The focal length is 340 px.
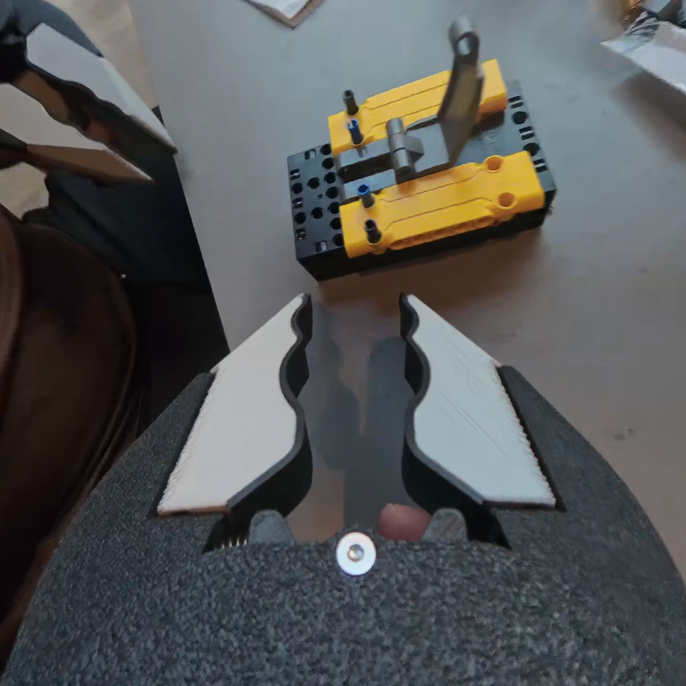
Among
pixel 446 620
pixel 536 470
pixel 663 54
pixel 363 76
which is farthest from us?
pixel 363 76

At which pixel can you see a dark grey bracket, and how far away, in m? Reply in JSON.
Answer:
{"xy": [460, 100], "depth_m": 0.110}

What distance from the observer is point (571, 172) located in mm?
145

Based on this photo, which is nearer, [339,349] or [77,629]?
[77,629]

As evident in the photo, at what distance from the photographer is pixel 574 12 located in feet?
0.531

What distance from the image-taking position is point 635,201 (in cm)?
13.4

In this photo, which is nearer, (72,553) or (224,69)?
(72,553)

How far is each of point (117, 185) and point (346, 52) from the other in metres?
0.307

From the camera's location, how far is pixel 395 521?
0.131 m

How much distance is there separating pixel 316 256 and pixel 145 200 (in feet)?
1.080

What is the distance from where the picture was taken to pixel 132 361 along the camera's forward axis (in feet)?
0.978

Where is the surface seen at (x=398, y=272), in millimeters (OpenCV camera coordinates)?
(26, -33, 159)

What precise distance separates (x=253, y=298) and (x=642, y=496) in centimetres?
17.8

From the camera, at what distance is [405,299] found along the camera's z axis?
0.129 meters

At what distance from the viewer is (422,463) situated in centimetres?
7.0

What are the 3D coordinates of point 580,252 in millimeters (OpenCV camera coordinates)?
(98, -38, 136)

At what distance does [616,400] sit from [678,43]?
5.95 inches

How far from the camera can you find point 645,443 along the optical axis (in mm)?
116
